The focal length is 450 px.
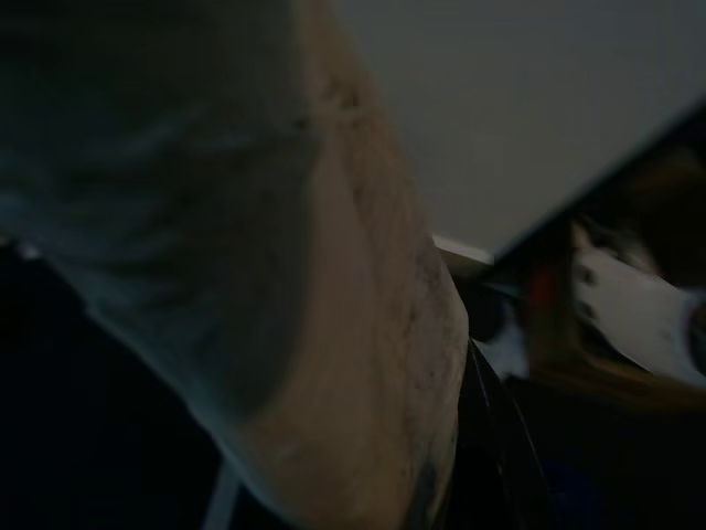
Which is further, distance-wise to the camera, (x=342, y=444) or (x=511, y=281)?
(x=511, y=281)

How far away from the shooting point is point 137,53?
62 mm

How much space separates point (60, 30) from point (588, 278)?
2.466 ft

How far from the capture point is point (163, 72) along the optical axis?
0.06 meters

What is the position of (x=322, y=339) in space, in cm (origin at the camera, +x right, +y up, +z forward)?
(-0.5, -1.1, 6.2)

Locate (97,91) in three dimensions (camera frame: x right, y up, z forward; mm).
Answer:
(-37, 24, 63)

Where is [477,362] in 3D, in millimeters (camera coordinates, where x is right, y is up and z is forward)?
(20, -16, 74)

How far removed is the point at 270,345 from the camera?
61 mm

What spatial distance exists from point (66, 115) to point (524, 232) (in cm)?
69.9

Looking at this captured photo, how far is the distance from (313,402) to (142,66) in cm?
5.2

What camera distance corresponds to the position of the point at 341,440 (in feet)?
0.20

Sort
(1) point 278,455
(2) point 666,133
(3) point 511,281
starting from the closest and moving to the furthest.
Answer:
(1) point 278,455 < (2) point 666,133 < (3) point 511,281

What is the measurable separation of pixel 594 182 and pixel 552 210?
0.08 meters

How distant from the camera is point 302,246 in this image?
6.4cm

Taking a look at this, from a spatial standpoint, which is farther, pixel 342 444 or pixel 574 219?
pixel 574 219

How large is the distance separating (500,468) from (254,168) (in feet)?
0.18

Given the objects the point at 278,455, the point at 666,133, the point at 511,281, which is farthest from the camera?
the point at 511,281

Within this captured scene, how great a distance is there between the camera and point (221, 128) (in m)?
0.07

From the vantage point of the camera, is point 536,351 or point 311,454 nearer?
point 311,454

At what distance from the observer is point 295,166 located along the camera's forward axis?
6.6 centimetres

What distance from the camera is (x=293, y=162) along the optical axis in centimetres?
6.6

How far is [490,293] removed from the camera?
813mm
